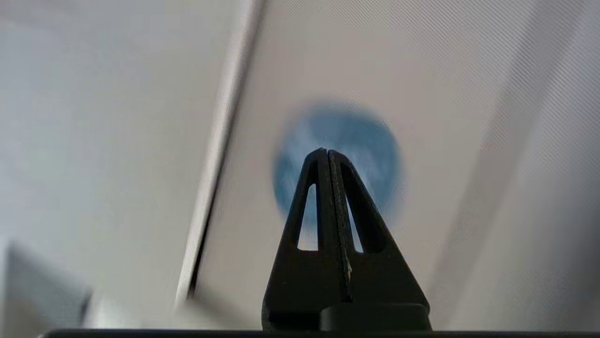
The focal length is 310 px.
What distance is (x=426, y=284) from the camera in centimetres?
18.2

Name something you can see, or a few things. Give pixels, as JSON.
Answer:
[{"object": "sticker", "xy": [361, 136]}]

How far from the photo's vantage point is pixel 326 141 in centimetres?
20.3
